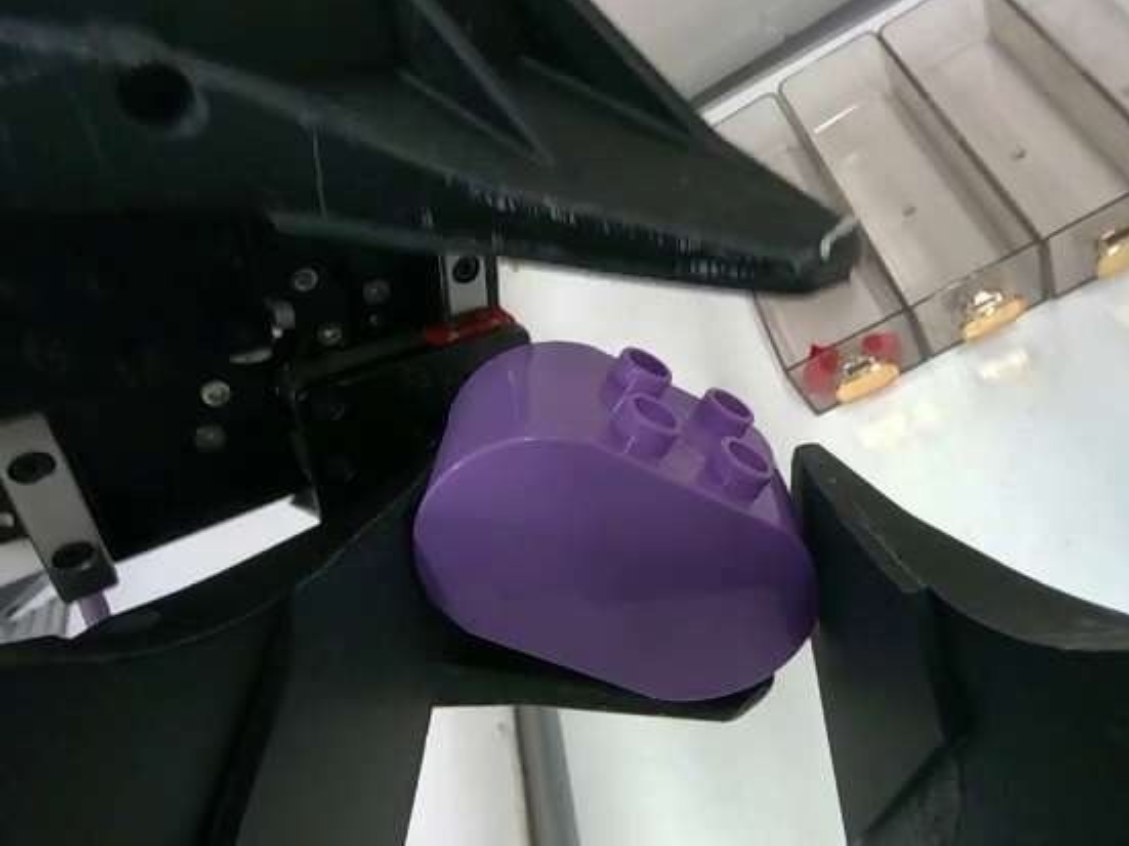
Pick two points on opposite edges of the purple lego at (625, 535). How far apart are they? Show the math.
Real size ~ 4.8 cm
Edges: (578, 671), (677, 389)
Size in pixels = sqrt((677 - 578)**2 + (671 - 389)**2) = 299 px
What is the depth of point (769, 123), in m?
0.62
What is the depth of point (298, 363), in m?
0.16
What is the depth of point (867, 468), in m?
0.49
